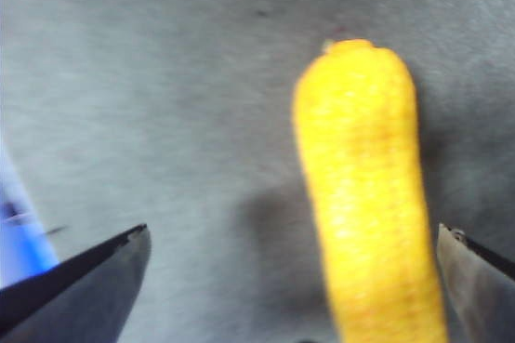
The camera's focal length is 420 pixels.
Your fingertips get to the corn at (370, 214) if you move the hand 2.1 cm right, 0.7 cm up and 0.2 cm forward.
